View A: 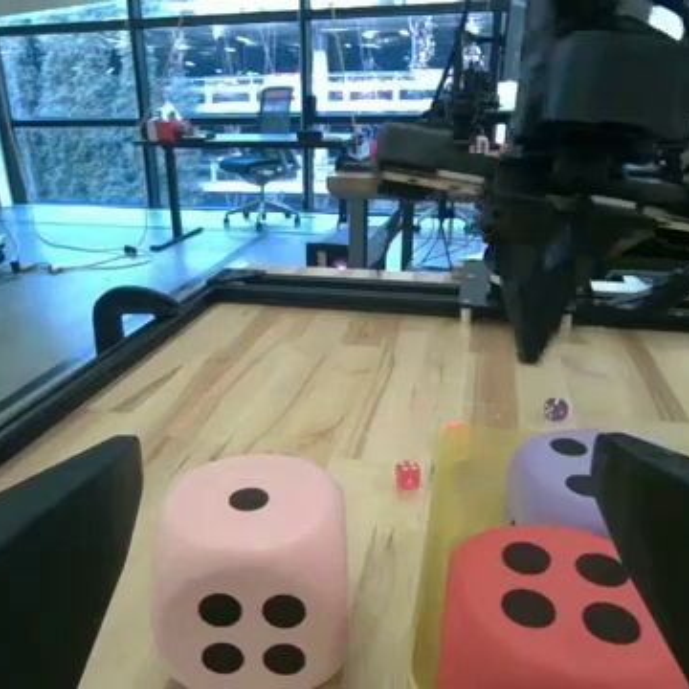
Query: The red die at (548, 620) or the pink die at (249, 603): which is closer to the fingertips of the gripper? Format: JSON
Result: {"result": "red die"}
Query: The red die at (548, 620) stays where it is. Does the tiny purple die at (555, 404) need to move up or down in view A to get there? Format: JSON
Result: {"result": "down"}
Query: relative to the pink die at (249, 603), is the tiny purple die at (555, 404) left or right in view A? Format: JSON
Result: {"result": "right"}
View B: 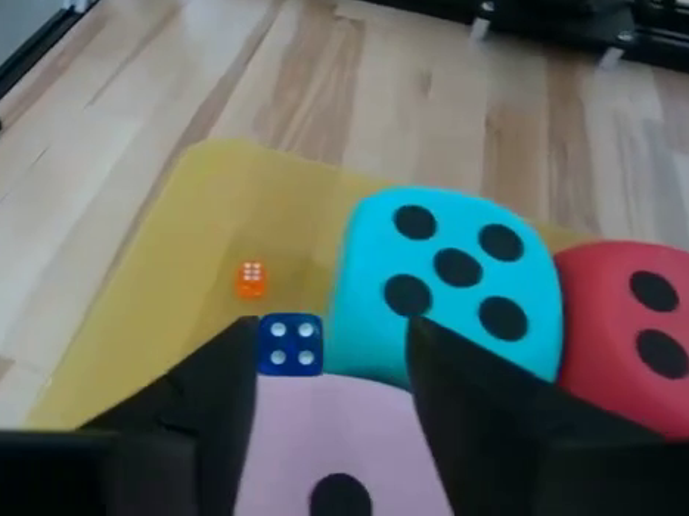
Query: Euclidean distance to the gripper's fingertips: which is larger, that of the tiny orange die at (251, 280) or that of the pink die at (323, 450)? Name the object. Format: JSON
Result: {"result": "tiny orange die"}
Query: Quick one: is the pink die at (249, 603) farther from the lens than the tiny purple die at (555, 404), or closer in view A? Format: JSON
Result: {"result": "closer"}
